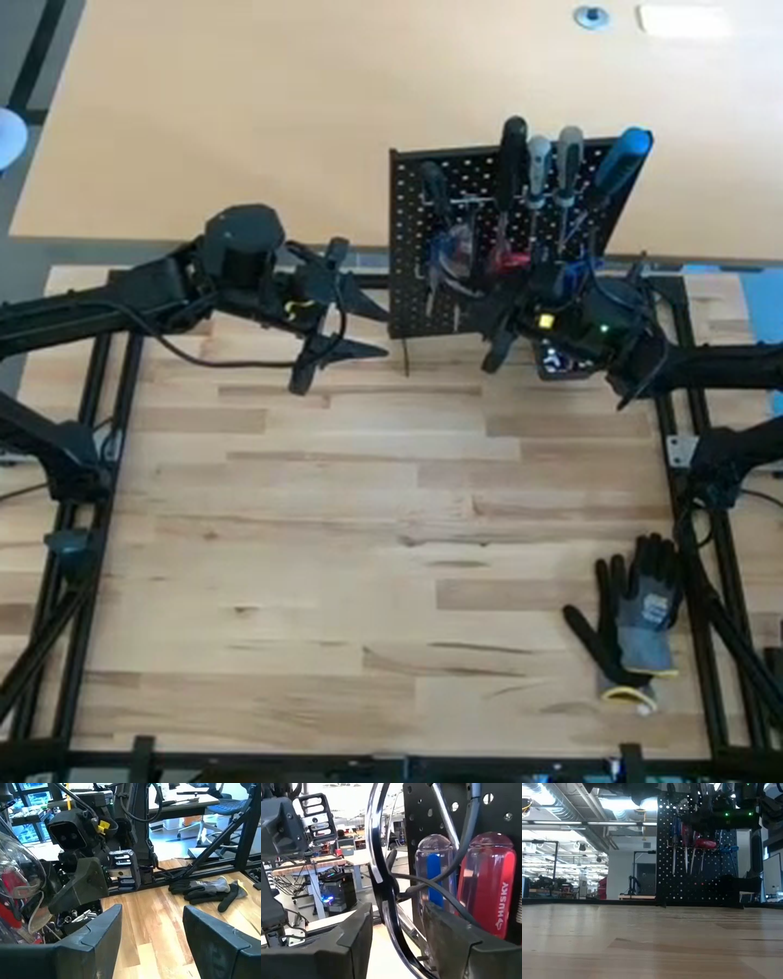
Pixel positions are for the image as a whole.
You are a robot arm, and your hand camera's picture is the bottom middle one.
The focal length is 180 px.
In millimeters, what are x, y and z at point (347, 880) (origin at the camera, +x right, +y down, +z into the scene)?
(-691, -13, 2733)

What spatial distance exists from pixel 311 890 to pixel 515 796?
90.13 inches

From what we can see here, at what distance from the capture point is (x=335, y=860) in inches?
84.37

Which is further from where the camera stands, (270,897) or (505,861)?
(270,897)

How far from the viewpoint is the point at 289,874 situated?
6.363 ft

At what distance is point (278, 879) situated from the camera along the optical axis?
1.963 m

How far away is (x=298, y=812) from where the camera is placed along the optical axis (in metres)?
0.198

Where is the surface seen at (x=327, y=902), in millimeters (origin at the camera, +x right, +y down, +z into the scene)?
(-947, 322, 2527)

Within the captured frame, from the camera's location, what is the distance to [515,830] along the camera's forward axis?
0.367 ft

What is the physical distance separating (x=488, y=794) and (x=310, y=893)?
2321mm

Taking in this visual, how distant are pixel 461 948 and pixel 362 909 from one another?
0.156 feet

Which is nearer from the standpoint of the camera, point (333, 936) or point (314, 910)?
point (333, 936)

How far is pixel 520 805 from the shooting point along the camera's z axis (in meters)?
0.108

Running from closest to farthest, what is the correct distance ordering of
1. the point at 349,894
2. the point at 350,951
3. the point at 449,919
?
the point at 350,951
the point at 449,919
the point at 349,894

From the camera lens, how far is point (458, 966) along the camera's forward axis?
0.225 feet

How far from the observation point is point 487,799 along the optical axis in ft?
0.400

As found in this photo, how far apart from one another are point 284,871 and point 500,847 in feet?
7.198
